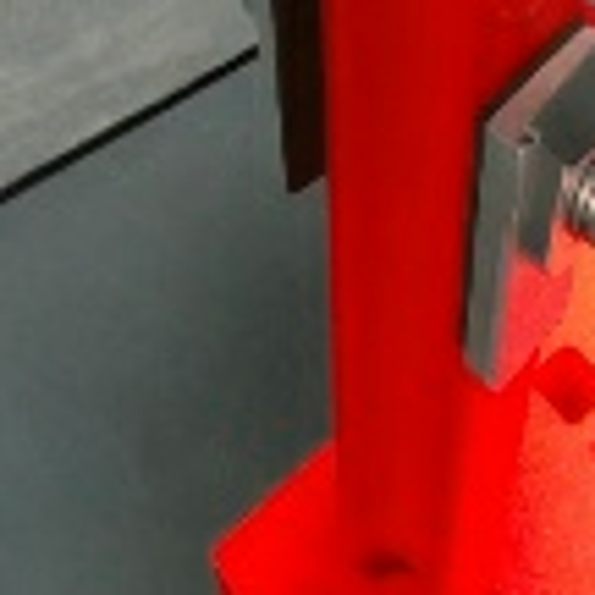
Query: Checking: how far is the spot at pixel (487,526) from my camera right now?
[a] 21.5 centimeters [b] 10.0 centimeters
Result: a
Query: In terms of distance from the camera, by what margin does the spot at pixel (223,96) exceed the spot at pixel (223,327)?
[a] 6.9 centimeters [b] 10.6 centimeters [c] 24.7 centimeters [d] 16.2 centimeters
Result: a
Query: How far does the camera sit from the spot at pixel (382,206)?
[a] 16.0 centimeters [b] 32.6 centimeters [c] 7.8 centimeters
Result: a
